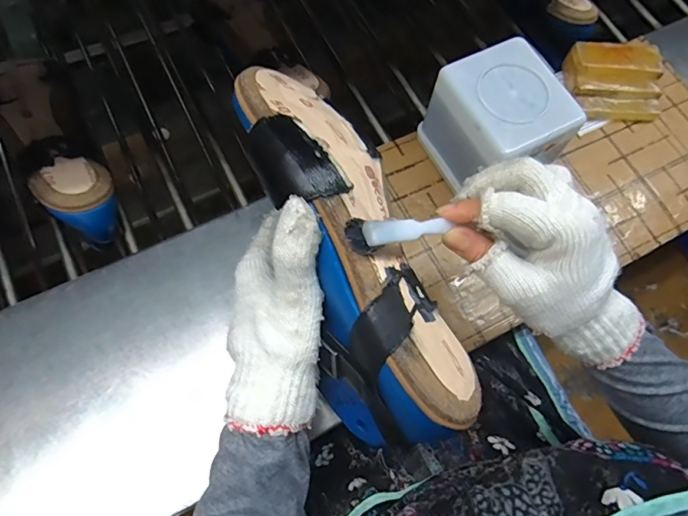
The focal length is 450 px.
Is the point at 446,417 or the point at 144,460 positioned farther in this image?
the point at 144,460

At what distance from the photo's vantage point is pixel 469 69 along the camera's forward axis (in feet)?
1.33

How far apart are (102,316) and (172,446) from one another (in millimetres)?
138

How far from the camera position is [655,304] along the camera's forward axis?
4.383 feet

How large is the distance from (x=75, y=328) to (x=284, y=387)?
0.881 ft

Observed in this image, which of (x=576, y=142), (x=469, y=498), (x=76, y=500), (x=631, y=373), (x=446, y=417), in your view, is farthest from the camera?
(x=576, y=142)

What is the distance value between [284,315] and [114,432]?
245 millimetres

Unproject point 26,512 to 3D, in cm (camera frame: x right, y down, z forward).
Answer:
(-25.8, 20.7, 37.5)

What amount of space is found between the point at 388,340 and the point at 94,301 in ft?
1.06

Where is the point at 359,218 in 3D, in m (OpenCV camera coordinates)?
(0.009, -0.022, 0.256)

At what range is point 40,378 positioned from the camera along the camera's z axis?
411 millimetres

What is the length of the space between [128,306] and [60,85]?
294 millimetres

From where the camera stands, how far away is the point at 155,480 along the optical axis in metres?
0.39

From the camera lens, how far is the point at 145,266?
0.45m

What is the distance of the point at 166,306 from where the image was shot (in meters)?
0.44

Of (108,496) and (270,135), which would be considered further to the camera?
(108,496)

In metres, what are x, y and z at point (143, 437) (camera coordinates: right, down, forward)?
(-0.174, 0.156, 0.397)

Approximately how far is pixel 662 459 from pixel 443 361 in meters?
0.11

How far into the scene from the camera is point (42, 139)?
47.9cm

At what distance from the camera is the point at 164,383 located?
1.344ft

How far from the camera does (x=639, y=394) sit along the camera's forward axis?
11.84 inches

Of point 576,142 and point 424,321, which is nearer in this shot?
point 424,321

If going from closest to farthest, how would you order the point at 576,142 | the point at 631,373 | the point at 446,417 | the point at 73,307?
the point at 446,417 → the point at 631,373 → the point at 73,307 → the point at 576,142
